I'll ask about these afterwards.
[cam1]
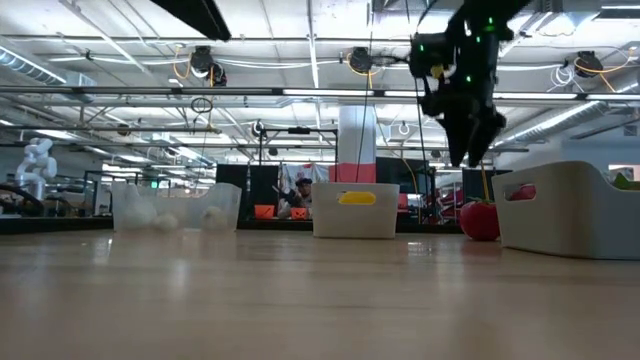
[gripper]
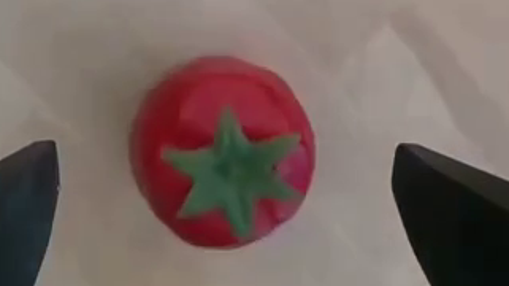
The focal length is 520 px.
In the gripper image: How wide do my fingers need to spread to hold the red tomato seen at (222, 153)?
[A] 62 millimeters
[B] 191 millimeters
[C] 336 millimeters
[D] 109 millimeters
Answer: A
